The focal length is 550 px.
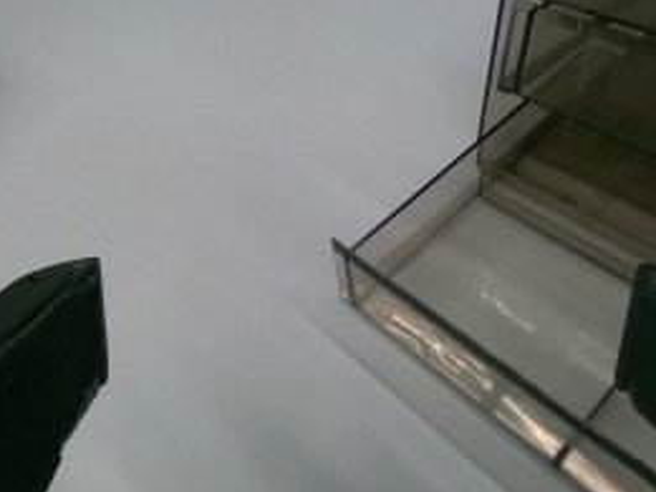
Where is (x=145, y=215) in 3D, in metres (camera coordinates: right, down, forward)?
(-0.072, -0.012, 0.213)

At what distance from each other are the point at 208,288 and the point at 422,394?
79mm

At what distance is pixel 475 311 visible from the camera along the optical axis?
175 millimetres

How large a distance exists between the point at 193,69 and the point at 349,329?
0.176 metres

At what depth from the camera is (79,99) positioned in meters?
0.272

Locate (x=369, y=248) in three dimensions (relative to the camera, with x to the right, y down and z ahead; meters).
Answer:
(0.012, 0.001, 0.167)

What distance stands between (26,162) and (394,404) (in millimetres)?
197

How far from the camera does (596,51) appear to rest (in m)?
0.157

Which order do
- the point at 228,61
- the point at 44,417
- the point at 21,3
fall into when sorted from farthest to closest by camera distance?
1. the point at 21,3
2. the point at 228,61
3. the point at 44,417

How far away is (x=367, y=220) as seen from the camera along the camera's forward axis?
0.661 feet

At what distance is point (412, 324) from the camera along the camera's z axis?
0.172 metres

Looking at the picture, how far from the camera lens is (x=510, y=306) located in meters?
0.176

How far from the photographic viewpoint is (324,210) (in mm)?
207

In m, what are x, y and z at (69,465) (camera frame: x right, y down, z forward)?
(-0.073, 0.062, 0.153)

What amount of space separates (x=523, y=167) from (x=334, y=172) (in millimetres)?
73

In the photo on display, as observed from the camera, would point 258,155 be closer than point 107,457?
No

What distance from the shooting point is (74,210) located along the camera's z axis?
0.720 feet

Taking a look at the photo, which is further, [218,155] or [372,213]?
[218,155]

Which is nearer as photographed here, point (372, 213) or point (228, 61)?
point (372, 213)

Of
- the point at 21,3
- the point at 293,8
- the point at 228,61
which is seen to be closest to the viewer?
the point at 228,61

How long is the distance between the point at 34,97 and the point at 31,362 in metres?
0.260

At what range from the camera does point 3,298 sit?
7.0 centimetres

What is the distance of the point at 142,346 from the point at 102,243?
0.053 meters
